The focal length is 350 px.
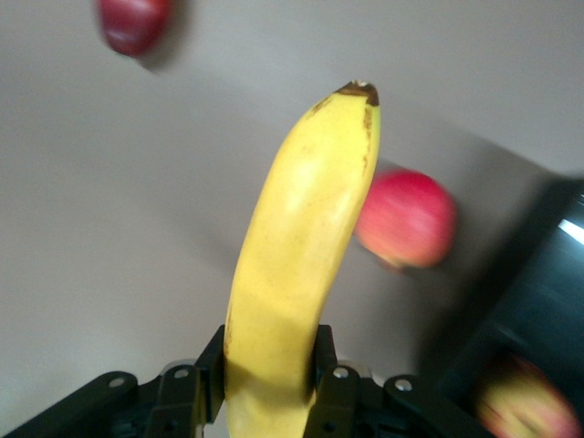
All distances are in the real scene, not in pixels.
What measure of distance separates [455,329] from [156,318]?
0.329 metres

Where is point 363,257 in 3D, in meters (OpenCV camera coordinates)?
(0.068, 0.034, 0.350)

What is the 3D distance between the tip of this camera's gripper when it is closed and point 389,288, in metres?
0.213

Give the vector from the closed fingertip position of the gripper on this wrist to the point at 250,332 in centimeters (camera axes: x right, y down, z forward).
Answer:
(-0.5, -2.5, -4.4)

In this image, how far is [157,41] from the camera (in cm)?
33.5

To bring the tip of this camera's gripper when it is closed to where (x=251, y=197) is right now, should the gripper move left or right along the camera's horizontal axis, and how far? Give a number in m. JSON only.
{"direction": "left", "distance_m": 0.035}

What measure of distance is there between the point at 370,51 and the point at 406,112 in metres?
0.063

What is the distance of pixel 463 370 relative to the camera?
256mm

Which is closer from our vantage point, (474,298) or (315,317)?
(315,317)

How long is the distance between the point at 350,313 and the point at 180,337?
20.7 cm

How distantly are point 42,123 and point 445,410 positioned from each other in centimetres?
48.9

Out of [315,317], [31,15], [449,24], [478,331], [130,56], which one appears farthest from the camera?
[31,15]

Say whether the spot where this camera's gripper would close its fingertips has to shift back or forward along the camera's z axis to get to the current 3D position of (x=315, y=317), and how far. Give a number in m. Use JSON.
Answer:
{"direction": "back", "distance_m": 0.044}

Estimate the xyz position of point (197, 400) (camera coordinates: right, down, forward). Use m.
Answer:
(-0.027, 0.050, 0.099)

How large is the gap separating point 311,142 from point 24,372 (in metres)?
0.595

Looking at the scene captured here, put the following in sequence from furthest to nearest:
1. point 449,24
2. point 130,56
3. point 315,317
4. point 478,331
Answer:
point 130,56 → point 449,24 → point 478,331 → point 315,317

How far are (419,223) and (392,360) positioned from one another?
6.81 inches

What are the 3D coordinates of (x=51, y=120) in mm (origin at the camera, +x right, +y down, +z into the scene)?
(-282, -118, 405)

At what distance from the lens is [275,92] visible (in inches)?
13.38

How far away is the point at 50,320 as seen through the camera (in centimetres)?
46.4

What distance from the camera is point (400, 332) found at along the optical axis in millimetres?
356

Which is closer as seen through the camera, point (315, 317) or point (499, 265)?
point (315, 317)

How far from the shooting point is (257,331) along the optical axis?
11.9cm

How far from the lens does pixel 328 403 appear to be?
9.5 centimetres

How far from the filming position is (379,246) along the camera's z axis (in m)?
0.283

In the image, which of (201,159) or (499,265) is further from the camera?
(201,159)

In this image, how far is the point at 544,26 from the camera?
0.919 ft
